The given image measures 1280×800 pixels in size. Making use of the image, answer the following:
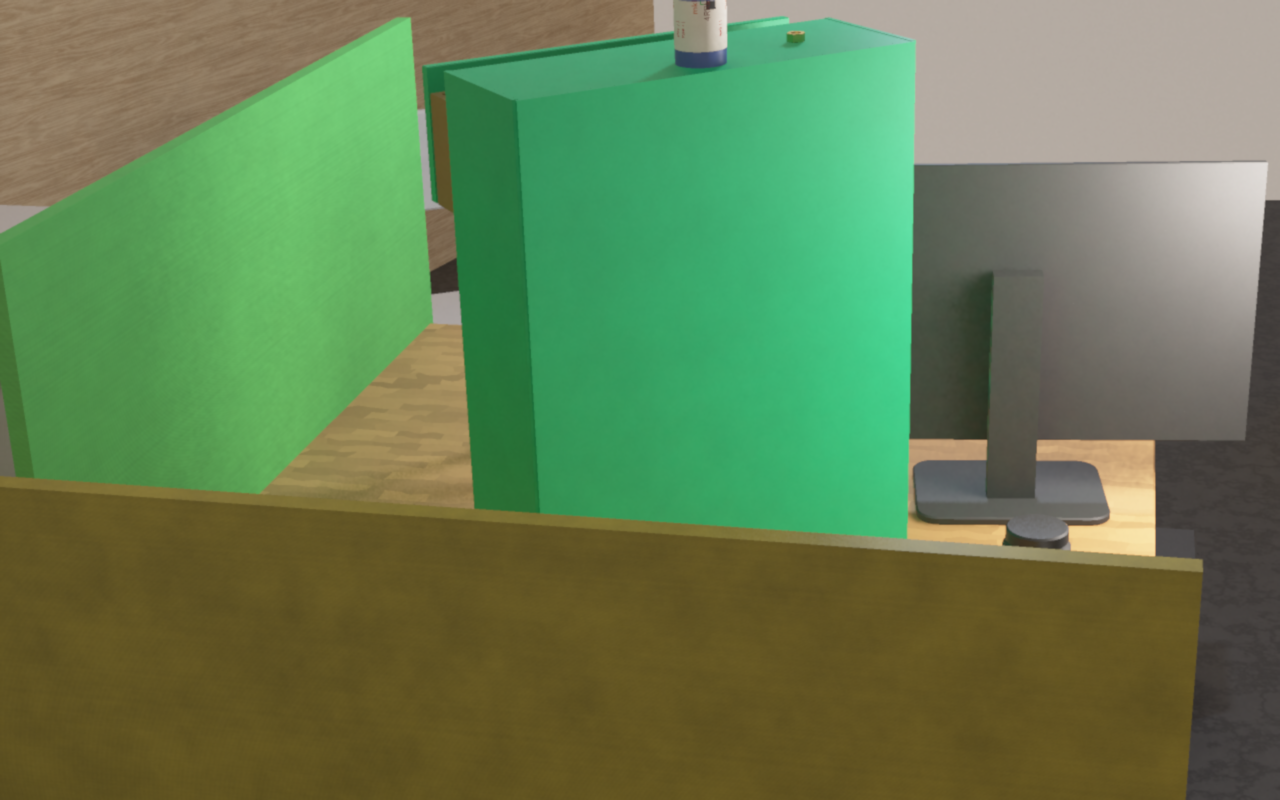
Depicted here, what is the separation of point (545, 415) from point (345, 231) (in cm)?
88.7

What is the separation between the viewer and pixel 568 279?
181.8 centimetres

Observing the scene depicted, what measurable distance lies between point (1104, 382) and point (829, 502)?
0.428 meters

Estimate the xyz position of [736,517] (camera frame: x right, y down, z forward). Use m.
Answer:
(0.097, 0.118, 1.995)

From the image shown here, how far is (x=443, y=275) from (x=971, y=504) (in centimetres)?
364.7

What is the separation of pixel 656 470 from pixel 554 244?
263 mm

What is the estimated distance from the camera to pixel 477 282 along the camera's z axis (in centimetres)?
189.6

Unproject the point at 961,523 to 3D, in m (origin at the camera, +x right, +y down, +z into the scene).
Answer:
(0.367, 0.141, 2.271)

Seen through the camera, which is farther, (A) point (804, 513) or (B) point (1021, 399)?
(B) point (1021, 399)

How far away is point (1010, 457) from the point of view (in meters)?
2.295

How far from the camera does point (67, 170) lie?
14.495 feet

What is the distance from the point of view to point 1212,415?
7.486 feet

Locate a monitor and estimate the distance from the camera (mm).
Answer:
(1075, 321), 2256 mm

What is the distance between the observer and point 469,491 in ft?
7.904

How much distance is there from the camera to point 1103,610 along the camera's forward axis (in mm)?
1395

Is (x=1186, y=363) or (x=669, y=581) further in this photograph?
(x=1186, y=363)

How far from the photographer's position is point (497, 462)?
1.944m

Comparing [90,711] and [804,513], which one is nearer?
[90,711]
